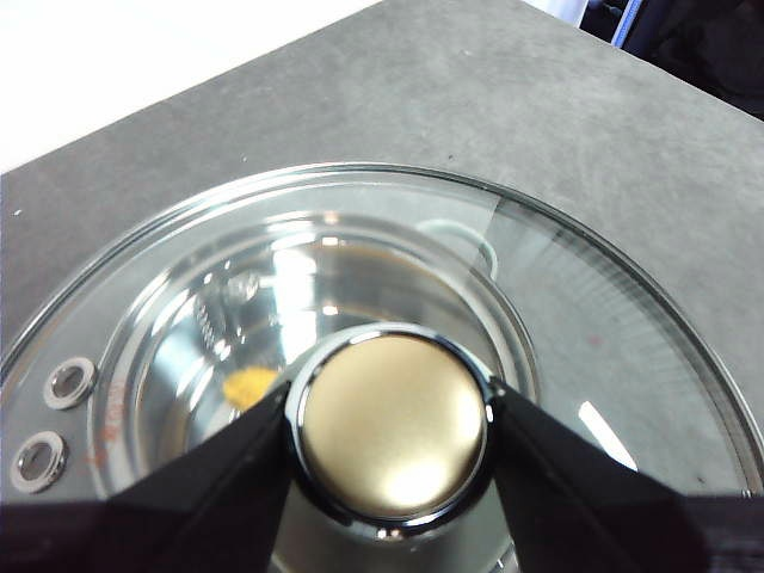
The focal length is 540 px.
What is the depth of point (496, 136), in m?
0.66
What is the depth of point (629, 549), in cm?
6.6
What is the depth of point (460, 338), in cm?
24.5
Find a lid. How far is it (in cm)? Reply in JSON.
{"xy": [179, 327], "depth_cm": 22.3}
